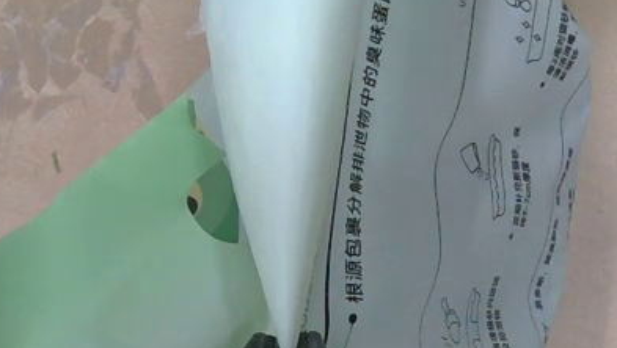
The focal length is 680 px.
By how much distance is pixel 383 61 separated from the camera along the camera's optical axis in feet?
0.513

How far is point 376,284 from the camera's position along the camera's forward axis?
0.160 metres

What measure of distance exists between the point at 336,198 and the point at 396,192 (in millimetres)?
21

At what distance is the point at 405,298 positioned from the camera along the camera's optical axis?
0.167m

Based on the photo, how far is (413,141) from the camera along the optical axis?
16.8 cm

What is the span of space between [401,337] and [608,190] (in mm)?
170

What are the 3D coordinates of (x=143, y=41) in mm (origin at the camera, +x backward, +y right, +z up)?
(-347, -82, 65)

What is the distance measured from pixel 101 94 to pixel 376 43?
228 millimetres

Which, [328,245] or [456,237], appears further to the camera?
[456,237]

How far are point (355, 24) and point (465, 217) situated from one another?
0.225 ft

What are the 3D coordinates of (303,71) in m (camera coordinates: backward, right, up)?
(-0.131, -0.001, 0.019)

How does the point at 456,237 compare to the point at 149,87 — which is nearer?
the point at 456,237

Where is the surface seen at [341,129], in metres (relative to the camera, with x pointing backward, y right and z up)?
(-0.137, 0.007, 0.009)

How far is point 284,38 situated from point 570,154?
0.119 m

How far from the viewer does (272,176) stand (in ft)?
0.422

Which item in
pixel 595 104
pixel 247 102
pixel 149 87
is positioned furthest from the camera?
pixel 149 87

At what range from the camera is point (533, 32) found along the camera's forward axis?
0.191 m

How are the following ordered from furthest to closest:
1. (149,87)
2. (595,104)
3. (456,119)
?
(149,87) → (595,104) → (456,119)

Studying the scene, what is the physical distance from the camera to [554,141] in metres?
0.205

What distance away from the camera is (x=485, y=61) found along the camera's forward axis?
182mm

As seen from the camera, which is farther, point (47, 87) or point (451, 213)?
point (47, 87)

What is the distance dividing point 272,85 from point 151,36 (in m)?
0.231

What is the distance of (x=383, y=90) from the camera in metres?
0.157
